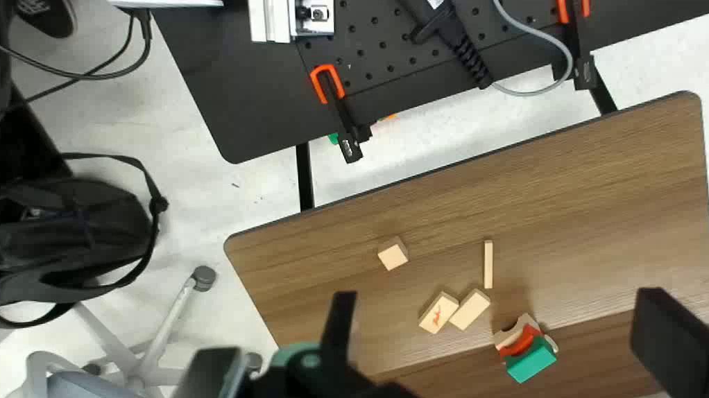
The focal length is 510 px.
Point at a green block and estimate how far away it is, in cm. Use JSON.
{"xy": [526, 365], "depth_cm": 68.6}
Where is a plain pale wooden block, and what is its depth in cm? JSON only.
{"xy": [490, 243], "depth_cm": 68.6}
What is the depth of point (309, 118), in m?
0.59
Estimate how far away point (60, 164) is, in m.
1.38
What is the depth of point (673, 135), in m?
0.62
